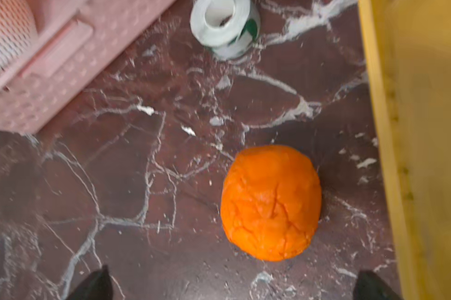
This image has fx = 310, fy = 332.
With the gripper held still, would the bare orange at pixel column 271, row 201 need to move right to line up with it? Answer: no
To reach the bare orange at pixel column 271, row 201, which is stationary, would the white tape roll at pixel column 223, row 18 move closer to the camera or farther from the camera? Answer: closer
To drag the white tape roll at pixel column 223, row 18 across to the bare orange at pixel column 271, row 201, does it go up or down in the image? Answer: down
